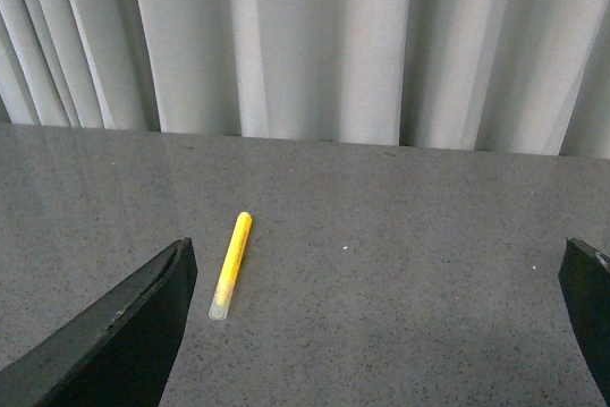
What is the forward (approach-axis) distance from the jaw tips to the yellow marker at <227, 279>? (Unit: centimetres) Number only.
22.9

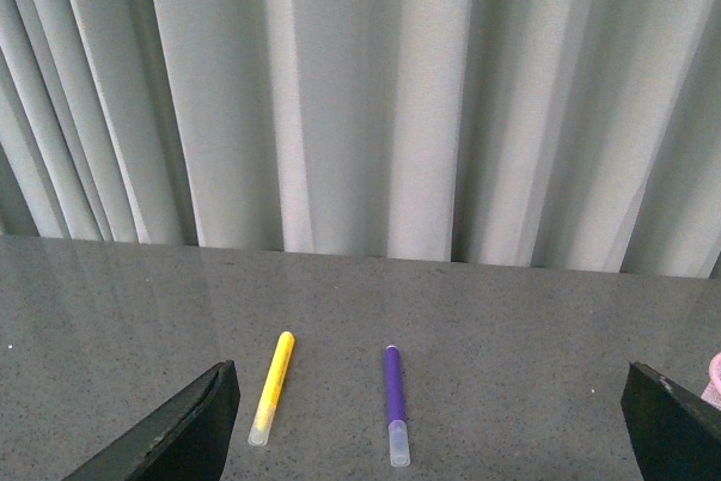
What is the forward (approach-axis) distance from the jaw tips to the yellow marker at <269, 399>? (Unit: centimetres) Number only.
23.4

